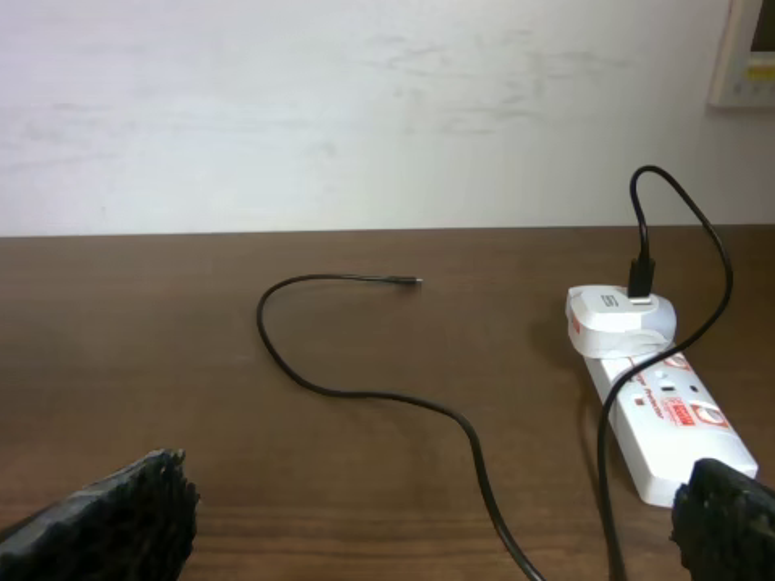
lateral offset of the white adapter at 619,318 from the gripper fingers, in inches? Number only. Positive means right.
4.8
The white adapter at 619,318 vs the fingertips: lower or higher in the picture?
higher
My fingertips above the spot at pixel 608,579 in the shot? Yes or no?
yes
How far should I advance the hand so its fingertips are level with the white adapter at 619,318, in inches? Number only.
9.7
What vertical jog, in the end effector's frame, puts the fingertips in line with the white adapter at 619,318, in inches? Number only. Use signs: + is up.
-3.8
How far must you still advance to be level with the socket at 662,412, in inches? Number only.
7.3
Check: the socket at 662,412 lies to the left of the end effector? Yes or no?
no
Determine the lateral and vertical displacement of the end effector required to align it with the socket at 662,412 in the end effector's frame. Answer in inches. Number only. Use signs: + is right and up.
(5.3, -5.0)
